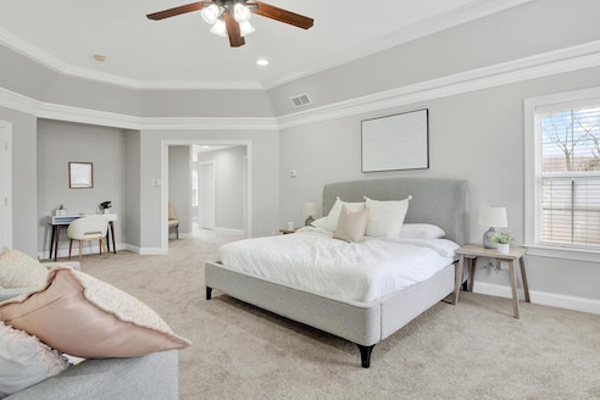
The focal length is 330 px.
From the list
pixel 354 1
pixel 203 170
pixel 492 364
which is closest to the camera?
pixel 492 364

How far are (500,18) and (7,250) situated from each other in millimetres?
4283

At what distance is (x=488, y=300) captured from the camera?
137 inches

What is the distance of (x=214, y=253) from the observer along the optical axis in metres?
6.33

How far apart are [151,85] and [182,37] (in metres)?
1.99

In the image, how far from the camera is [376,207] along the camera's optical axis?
3891 millimetres

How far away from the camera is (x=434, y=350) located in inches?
96.4

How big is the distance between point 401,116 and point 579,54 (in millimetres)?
1841

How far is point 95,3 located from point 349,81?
297 centimetres

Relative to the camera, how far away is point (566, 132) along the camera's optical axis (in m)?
3.23

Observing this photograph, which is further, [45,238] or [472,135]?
[45,238]

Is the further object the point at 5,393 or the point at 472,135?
the point at 472,135

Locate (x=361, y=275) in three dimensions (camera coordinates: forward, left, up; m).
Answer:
(2.34, -0.43, -0.52)

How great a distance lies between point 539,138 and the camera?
11.0ft

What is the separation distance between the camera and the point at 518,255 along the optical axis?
304cm

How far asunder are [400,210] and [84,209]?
564cm

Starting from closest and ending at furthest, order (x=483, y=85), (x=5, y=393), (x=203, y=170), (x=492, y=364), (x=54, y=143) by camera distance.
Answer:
(x=5, y=393), (x=492, y=364), (x=483, y=85), (x=54, y=143), (x=203, y=170)

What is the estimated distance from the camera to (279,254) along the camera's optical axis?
294cm

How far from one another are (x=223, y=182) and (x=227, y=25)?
7.05 metres

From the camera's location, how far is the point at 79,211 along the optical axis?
6158 millimetres

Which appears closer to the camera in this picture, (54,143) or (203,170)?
(54,143)

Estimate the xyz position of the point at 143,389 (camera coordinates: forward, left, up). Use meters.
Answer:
(1.21, 0.55, -0.66)

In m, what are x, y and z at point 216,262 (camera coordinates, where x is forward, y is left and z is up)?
(3.57, 0.87, -0.65)
